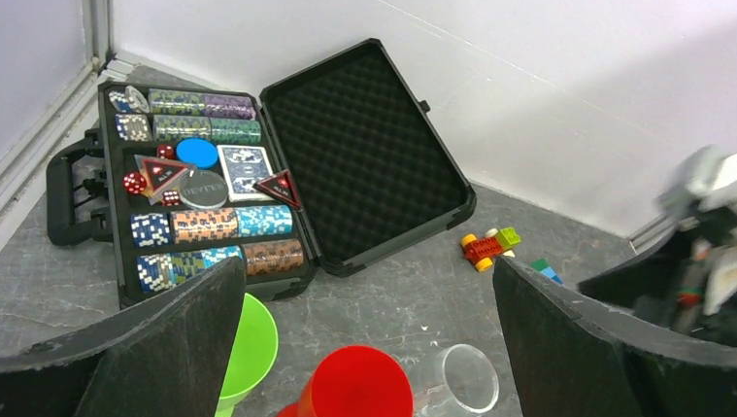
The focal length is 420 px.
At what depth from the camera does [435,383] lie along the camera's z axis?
35.3 centimetres

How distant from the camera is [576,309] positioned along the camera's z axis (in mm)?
95

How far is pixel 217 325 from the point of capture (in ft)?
0.393

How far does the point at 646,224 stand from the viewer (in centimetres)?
98.8

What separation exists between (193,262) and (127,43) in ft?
1.532

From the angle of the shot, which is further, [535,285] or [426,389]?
[426,389]

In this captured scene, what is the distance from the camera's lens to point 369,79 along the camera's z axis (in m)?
0.646

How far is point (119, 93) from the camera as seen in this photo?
0.548 m

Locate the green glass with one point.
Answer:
(251,344)

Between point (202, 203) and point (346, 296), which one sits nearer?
point (202, 203)

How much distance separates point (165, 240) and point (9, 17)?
0.306 metres

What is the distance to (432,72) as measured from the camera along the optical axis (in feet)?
2.362

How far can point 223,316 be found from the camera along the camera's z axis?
126mm

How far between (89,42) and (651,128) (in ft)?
3.250

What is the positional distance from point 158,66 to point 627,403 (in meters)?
0.802

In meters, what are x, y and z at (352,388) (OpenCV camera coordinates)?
(-0.013, 0.153, 0.355)

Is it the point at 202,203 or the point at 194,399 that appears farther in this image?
the point at 202,203

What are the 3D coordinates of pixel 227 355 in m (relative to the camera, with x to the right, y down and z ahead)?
(-0.043, 0.045, 0.129)
